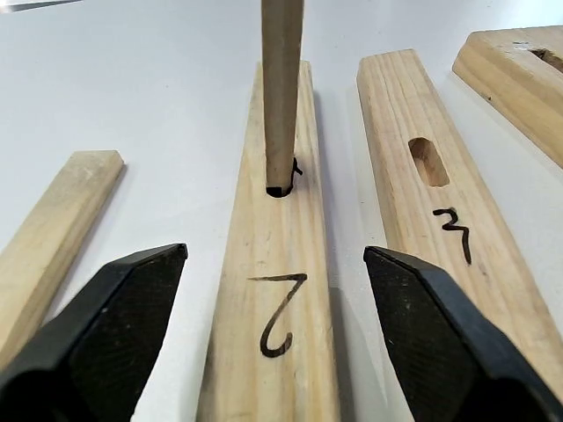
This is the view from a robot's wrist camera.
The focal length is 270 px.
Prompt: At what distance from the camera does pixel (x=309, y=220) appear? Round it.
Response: ~0.11 m

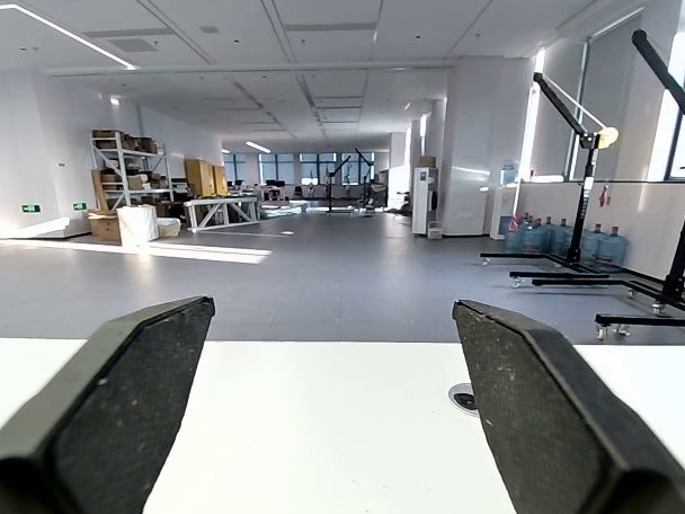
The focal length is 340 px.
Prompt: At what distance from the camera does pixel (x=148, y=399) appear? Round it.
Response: ~0.07 m

